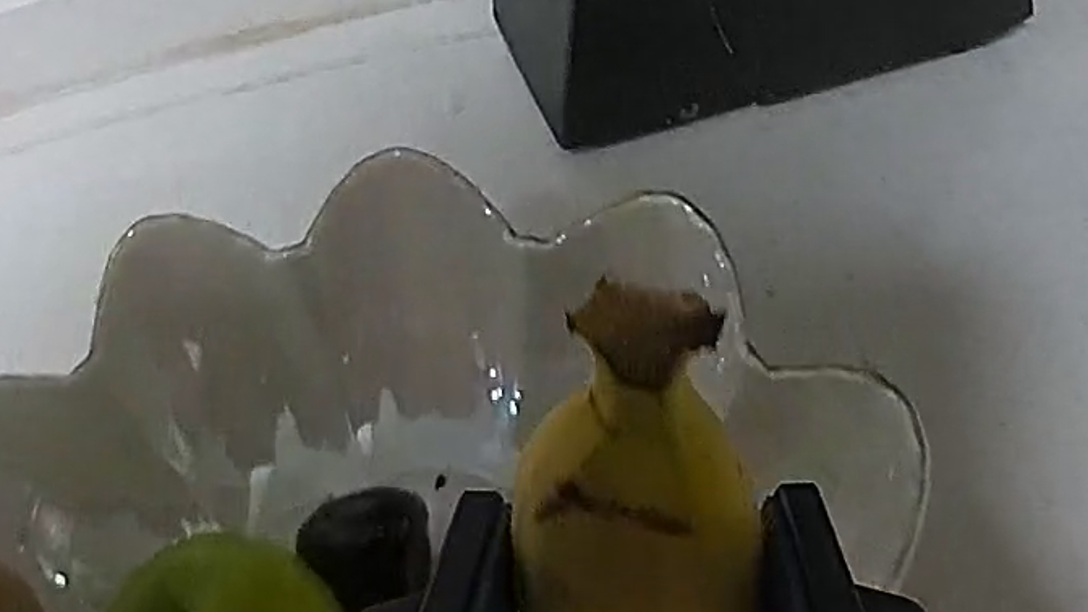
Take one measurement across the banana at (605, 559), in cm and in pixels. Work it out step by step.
True size ≈ 2.6 cm
Endpoints: (516, 556), (759, 565)
Size in pixels = √((759 − 516)² + (565 − 556)²) = 243 px
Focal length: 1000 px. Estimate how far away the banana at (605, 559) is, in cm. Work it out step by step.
Distance = focal length × true size / size in pixels = 1000 × 2.6 / 243 = 10.7 cm
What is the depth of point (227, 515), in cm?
20.1
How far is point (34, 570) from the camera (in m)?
0.172
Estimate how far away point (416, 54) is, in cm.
34.2
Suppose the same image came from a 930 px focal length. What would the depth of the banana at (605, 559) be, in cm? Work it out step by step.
Distance = focal length × true size / size in pixels = 930 × 2.6 / 243 = 10.0 cm
